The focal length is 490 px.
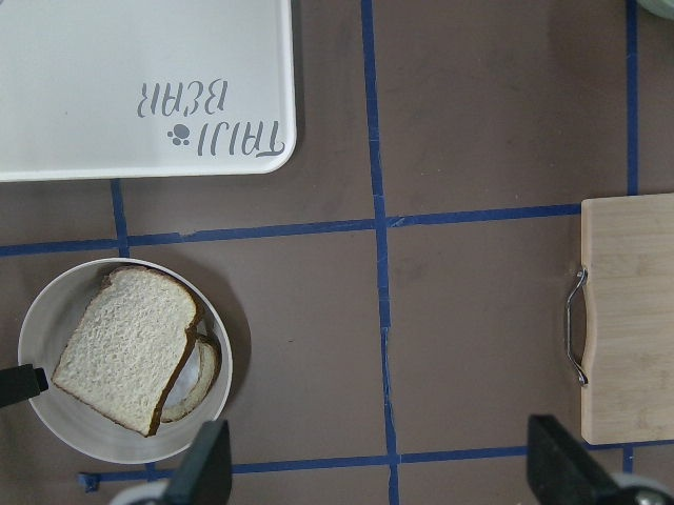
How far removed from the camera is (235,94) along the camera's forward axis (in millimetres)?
444

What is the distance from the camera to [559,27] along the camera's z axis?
1.432 ft

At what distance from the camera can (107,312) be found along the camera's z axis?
0.439 m

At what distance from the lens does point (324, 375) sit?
1.566 ft

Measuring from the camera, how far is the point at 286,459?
489mm

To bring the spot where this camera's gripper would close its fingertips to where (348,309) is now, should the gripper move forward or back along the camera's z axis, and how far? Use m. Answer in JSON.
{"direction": "forward", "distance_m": 0.309}

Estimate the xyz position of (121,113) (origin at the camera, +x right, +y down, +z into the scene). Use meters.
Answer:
(-0.198, -0.127, 0.446)

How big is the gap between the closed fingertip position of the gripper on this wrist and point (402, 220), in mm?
315

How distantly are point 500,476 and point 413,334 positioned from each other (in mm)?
172

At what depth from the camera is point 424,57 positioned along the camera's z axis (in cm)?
44.0

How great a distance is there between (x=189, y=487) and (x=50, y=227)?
1.421 feet

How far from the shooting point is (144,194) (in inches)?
18.02

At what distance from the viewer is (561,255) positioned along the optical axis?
0.461 m

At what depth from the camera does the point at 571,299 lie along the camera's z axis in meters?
0.463

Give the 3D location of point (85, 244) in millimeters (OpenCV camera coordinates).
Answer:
(-241, -8, 465)

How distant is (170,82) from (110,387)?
27.9cm

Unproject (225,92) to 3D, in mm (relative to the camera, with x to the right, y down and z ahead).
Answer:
(-103, -146, 444)

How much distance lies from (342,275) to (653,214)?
0.287 metres

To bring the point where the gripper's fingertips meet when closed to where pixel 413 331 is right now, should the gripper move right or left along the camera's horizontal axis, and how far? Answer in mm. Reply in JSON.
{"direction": "right", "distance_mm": 60}

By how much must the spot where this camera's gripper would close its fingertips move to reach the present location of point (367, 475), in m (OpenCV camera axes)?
(0.016, 0.165, 0.330)

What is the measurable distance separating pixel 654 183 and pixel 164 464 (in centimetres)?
54.6

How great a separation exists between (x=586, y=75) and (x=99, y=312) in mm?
488
